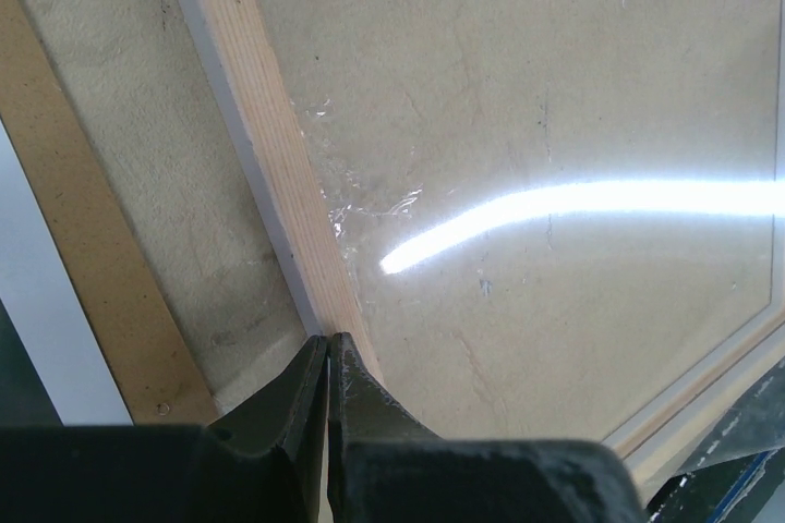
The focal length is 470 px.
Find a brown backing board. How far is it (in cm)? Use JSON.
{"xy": [147, 356], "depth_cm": 14.0}
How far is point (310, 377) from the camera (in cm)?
10.5
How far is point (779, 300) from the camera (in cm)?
33.4
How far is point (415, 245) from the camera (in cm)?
18.0
